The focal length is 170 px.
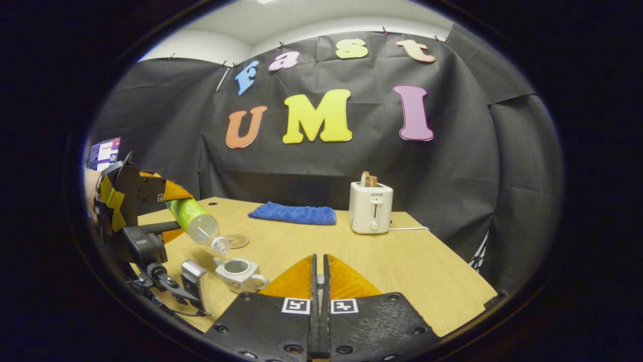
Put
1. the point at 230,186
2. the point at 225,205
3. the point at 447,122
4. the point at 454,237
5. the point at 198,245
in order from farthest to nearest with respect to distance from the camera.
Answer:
the point at 230,186, the point at 225,205, the point at 454,237, the point at 447,122, the point at 198,245

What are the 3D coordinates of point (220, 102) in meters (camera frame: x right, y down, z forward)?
(-0.815, -0.737, 0.902)

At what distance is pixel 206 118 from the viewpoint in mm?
901

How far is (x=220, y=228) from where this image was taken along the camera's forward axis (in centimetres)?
44.3

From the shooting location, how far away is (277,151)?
78.2 centimetres

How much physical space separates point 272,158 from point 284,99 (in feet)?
1.275

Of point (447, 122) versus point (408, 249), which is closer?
point (408, 249)

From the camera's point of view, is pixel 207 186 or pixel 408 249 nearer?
pixel 408 249

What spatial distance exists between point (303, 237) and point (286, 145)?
1.730 ft

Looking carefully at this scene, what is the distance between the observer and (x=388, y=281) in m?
0.232

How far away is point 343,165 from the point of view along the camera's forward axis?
0.693 metres

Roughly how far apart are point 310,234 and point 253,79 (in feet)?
3.885

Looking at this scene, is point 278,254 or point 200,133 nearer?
point 278,254

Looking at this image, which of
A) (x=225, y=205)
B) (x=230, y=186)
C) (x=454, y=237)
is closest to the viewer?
(x=454, y=237)

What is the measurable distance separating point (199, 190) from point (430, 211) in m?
1.439

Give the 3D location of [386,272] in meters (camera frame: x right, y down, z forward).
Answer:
(0.130, 0.205, 0.266)

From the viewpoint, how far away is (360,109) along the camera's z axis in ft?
2.092

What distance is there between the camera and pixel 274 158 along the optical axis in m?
0.785

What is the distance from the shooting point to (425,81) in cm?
47.3

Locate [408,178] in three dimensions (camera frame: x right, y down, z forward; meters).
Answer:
(0.365, -0.033, 0.618)

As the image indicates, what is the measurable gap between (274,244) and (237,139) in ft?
2.549

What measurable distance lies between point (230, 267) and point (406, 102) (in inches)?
32.36

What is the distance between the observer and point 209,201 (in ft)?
2.487
